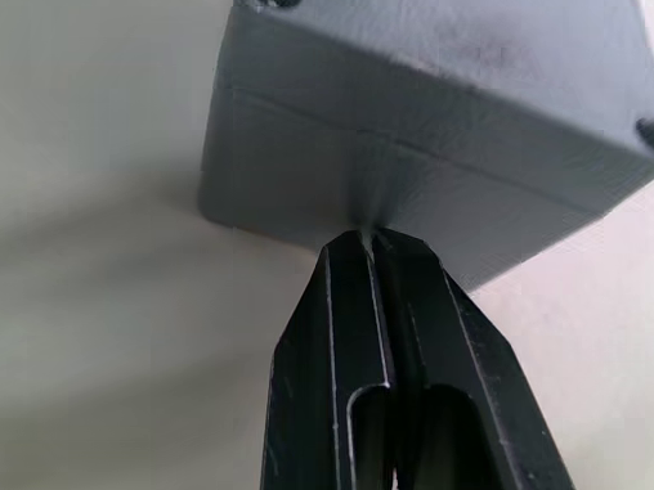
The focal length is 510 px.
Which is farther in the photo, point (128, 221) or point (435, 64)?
point (128, 221)

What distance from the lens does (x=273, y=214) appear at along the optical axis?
97 mm

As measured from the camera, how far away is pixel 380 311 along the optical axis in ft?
0.24

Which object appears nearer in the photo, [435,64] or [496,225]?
[435,64]

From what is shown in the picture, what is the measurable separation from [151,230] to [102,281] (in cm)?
1.4

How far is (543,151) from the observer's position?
0.238ft

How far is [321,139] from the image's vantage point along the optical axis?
7.6 centimetres

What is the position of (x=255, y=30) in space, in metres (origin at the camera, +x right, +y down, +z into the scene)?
(-0.009, -0.027, 0.061)

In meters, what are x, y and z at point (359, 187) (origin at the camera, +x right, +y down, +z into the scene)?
(0.006, -0.010, 0.084)

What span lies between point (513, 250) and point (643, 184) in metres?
0.03

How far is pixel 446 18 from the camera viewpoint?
0.07 meters

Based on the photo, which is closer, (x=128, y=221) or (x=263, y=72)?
(x=263, y=72)

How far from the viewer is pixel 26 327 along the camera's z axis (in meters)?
0.09

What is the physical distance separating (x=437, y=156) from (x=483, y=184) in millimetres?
10

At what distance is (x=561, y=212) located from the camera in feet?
0.28

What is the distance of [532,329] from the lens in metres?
0.13

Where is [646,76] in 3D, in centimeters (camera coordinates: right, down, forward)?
(5.2, -2.8, 8.1)

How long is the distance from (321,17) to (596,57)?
0.05 meters

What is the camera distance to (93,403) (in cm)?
9.0

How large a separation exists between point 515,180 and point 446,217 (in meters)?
0.01

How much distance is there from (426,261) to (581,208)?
2.6 centimetres
